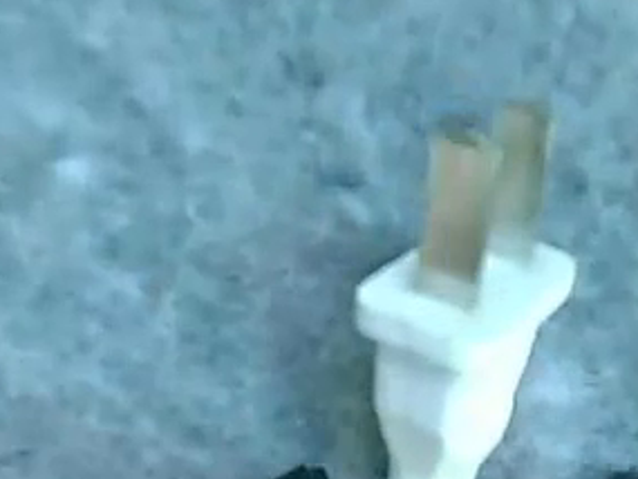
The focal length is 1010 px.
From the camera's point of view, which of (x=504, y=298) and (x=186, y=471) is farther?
(x=186, y=471)

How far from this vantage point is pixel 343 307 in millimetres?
109

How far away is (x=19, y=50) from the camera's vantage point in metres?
0.103

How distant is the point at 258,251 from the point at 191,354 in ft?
0.049

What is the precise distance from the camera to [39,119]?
0.345ft

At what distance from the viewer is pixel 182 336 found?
0.112m

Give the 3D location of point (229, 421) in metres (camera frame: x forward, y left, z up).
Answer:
(0.116, 0.010, -0.021)

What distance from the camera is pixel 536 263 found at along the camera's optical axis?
0.337ft

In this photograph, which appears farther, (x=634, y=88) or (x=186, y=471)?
(x=186, y=471)

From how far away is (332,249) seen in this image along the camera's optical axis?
0.107m

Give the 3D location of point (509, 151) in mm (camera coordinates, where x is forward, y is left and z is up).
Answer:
(99, -19, 9)

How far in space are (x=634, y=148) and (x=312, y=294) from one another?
0.037 m

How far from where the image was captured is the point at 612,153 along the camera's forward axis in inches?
3.97

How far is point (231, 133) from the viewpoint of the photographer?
10.4 centimetres

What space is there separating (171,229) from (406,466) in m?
0.036

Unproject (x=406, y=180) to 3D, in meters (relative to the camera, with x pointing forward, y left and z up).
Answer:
(0.104, -0.009, 0.006)

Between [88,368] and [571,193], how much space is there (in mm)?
57

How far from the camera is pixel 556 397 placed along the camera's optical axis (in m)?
0.111

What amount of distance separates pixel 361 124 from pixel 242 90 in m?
0.012

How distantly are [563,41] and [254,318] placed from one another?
1.71 inches
